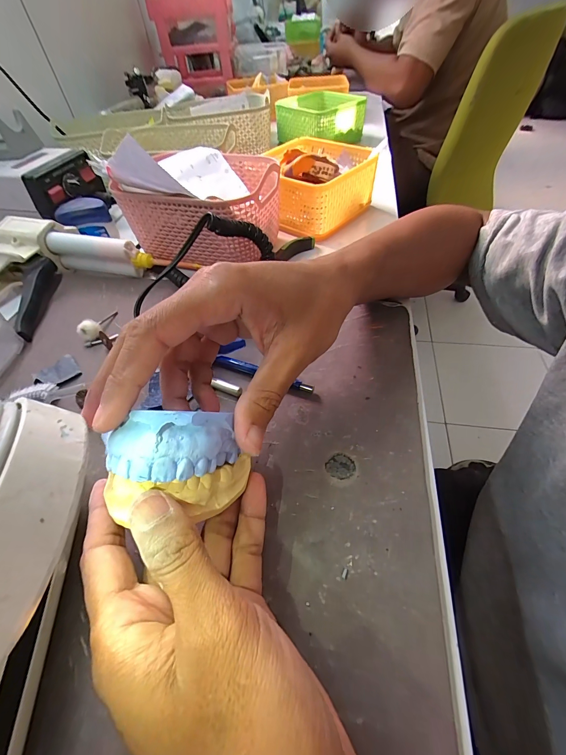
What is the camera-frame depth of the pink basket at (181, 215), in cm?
35.0
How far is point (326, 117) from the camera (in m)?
0.597
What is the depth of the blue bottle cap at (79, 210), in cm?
38.2
